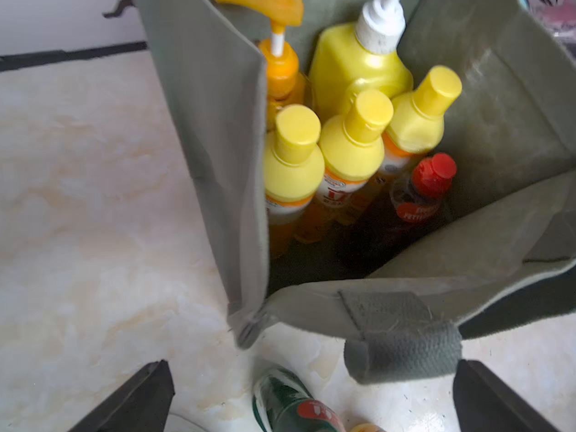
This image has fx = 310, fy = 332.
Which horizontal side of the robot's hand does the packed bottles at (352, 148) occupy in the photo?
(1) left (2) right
(2)
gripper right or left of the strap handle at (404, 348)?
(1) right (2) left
(2)
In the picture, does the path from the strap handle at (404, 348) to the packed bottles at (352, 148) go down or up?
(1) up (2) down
(1)
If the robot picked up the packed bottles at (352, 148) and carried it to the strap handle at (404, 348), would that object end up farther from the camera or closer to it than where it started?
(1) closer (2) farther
(1)
